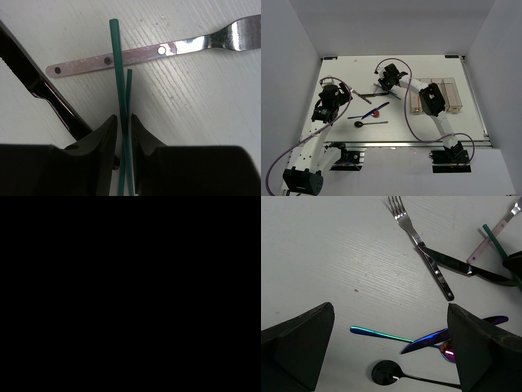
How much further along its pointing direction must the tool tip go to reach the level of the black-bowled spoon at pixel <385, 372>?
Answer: Approximately 1.3 cm.
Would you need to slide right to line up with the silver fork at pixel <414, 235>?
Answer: Yes.
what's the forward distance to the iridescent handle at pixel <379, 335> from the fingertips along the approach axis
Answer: Approximately 6.6 cm.
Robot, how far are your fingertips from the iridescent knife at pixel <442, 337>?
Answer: Approximately 23.4 cm.
